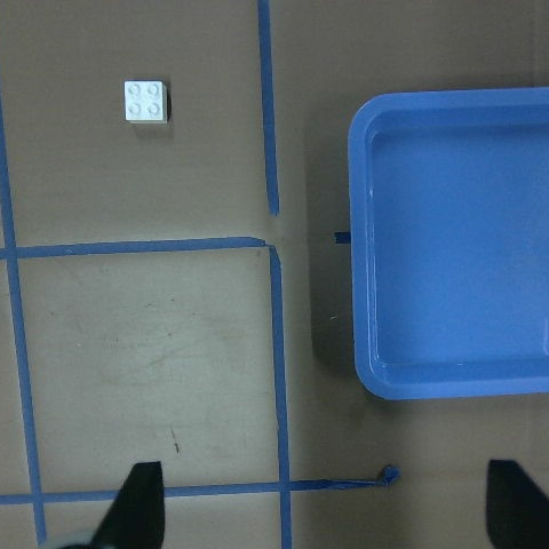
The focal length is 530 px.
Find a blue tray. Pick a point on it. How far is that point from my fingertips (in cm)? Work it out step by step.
Where the fingertips would meet: at (327, 466), depth ≈ 16.0 cm
Blue tray: at (501, 200), depth ≈ 48.4 cm
Forward = object depth - fingertip depth = 48.4 - 16.0 = 32.4 cm
Right of the fingertips ≈ 18.3 cm
Down from the fingertips ≈ -12.7 cm
Straight-line distance = √(forward² + right² + down²) = √(32.4² + 18.3² + (-12.7)²) = 39.3 cm
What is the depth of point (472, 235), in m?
0.487
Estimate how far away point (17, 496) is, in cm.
51.5
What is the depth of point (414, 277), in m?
0.492
